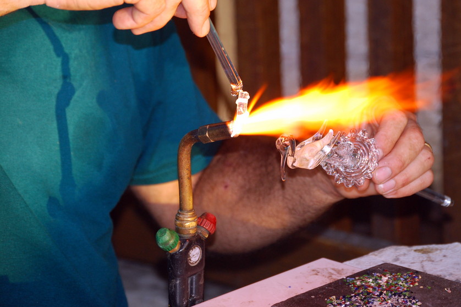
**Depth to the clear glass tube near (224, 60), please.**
92.6 cm

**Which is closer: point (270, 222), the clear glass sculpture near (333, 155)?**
The clear glass sculpture near (333, 155)

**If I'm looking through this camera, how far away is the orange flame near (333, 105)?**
112.4 cm

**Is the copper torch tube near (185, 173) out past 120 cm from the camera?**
Nope

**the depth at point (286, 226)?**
121.2 cm

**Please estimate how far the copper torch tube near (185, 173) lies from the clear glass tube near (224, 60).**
12.6 cm

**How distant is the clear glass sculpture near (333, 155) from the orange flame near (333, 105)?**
15.0 cm

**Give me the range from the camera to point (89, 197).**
108.8 cm

